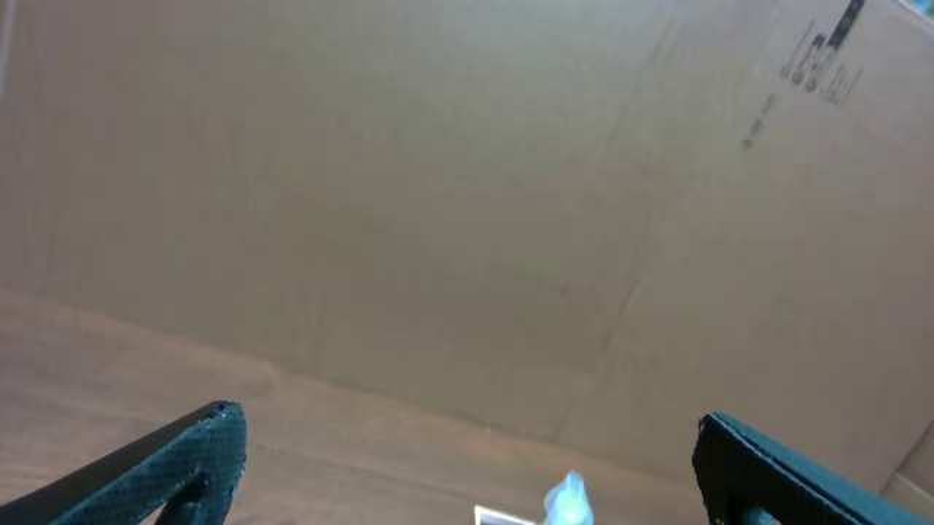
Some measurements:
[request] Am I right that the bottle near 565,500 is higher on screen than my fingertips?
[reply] No.
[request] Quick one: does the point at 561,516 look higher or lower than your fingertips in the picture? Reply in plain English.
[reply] In the picture, the point at 561,516 appears lower than the fingertips.
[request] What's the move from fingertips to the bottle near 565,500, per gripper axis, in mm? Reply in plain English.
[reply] 70 millimetres right, 233 millimetres down and 161 millimetres forward in the gripper frame.
